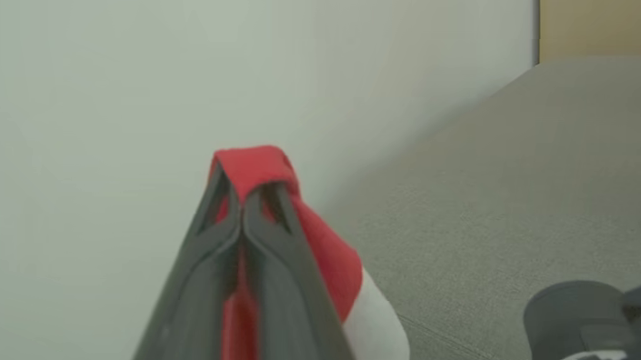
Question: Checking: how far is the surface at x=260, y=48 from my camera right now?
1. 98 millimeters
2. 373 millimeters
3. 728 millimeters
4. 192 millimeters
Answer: 3. 728 millimeters

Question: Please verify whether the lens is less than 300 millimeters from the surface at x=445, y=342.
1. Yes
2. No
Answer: 2. No

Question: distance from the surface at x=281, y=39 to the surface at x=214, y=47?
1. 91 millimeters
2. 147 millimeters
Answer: 2. 147 millimeters

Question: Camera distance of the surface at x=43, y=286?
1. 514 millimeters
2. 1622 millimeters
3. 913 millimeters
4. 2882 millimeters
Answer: 1. 514 millimeters

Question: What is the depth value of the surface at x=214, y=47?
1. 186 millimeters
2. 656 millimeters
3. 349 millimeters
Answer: 2. 656 millimeters

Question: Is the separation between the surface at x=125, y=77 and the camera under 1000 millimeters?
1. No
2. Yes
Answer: 2. Yes

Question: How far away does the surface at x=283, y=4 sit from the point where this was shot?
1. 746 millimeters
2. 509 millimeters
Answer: 1. 746 millimeters

